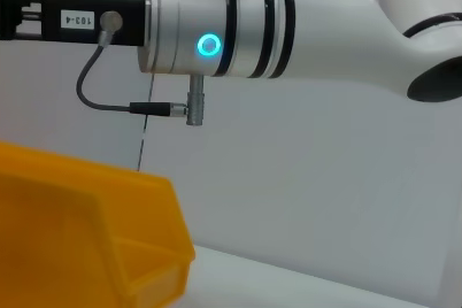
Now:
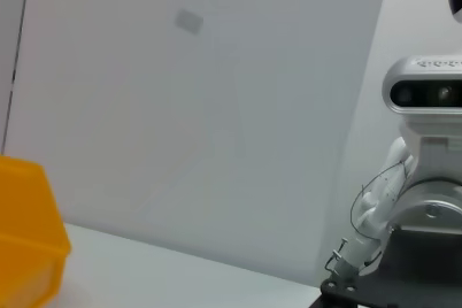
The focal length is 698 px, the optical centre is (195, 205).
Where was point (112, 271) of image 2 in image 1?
[233, 286]
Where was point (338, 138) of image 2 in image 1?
[459, 162]
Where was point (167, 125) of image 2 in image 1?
[287, 153]
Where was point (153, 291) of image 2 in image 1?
[272, 304]
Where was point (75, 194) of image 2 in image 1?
[201, 219]
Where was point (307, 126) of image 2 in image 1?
[427, 151]
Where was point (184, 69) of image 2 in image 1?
[304, 99]
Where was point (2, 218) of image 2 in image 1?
[136, 227]
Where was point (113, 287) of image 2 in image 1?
[234, 299]
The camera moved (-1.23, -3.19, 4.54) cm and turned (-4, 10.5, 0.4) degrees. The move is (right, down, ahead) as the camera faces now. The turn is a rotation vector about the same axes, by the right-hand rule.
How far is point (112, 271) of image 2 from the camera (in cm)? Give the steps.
Same point in image 1: (233, 286)
Lens distortion: small
With the camera's turn undone = (233, 286) rotated by (4, -10.5, -0.4) degrees = (105, 237)
Shift in y = 237 - 271 = -34 px
Pixels from centre = 237 - 205 = 32 px
Depth = (focal length * move down - pixels from centre * move ahead) / shift = (698 * (-3.19) - 32 * 4.54) / (-34) = (-2226.62 - 145.28) / (-34) = -2371.9 / (-34) = 69.8 cm
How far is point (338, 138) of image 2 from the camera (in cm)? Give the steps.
Same point in image 1: (459, 162)
Lens distortion: small
With the camera's turn undone = (459, 162) rotated by (4, -10.5, -0.4) degrees = (322, 115)
Shift in y = 115 - 138 = -23 px
Pixels from centre = 115 - 205 = -90 px
Depth = (focal length * move down - pixels from centre * move ahead) / shift = (698 * (-3.19) - (-90) * 4.54) / (-23) = (-2226.62 - (-408.6)) / (-23) = -1818.02 / (-23) = 79.0 cm
